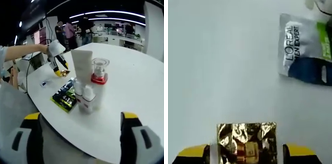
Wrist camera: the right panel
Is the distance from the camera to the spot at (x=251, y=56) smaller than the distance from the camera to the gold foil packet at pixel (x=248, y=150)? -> no
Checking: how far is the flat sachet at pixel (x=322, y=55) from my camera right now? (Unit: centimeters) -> The depth is 15.6 centimeters.
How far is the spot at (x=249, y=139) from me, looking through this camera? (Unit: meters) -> That's 0.121 meters.
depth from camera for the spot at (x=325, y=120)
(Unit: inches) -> Depth: 5.0 inches.
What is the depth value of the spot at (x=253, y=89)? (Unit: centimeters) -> Its depth is about 14.2 centimeters.
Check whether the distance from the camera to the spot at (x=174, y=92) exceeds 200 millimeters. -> no
